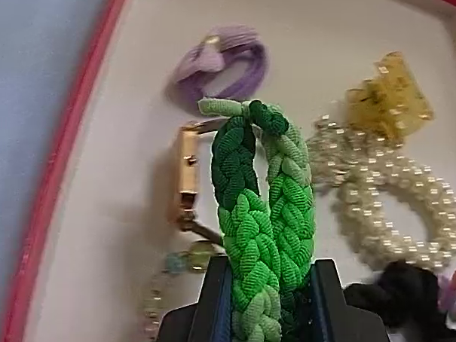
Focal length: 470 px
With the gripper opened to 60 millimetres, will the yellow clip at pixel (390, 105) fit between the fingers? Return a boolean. true
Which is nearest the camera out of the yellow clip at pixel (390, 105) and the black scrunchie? the black scrunchie
